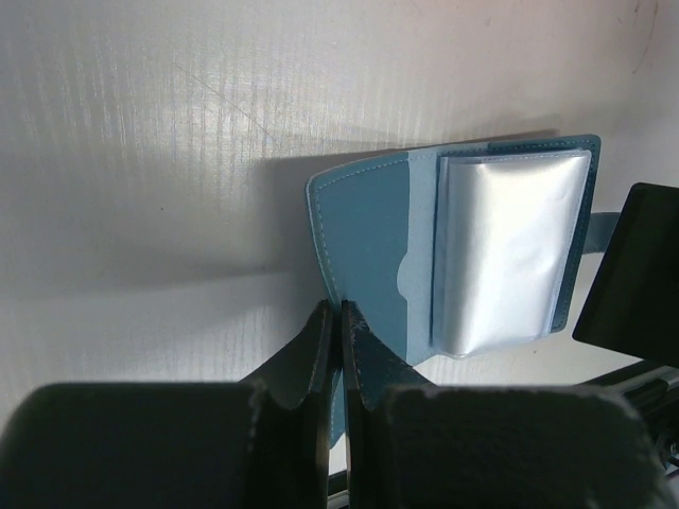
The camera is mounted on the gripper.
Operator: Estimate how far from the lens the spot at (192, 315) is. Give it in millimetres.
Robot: 148 mm
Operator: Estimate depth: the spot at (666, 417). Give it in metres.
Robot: 0.377 m
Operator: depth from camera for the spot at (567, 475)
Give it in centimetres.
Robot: 2.8 cm
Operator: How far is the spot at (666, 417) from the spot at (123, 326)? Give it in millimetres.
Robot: 467 mm
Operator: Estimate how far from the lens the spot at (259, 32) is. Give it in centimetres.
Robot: 12.4 cm
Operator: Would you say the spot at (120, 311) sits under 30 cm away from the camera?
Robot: Yes
